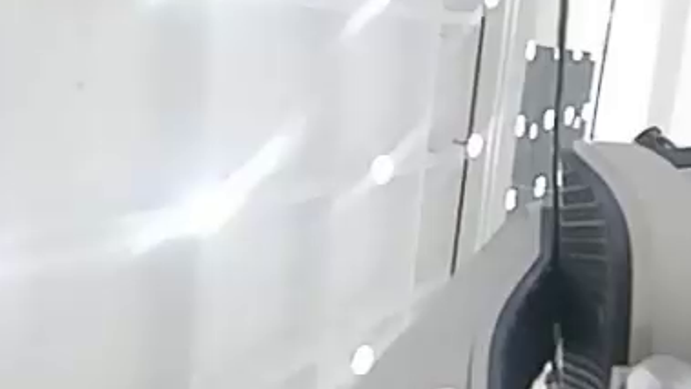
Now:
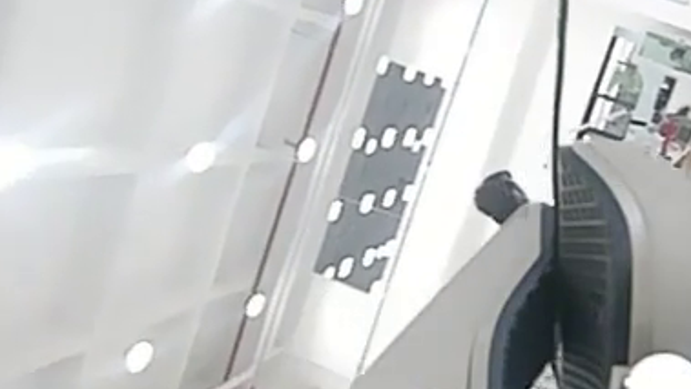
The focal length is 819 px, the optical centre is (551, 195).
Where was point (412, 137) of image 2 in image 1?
[572, 115]
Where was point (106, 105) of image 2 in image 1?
[291, 136]
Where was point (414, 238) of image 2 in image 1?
hidden
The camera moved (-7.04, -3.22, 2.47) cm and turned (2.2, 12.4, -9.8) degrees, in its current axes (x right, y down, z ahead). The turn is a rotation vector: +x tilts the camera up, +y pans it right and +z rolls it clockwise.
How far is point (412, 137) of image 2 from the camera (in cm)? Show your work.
Same point in image 1: (572, 115)
Lens distortion: small
Corrected for the turn = (572, 115) rotated by (-2.2, -12.4, 9.8) degrees = (405, 135)
Shift in x = 405 - 412 = -7 px, too small to triangulate
Depth ~ 767.3 cm
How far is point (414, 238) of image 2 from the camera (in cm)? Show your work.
Same point in image 1: hidden, so can't triangulate
Depth ~ 776.5 cm
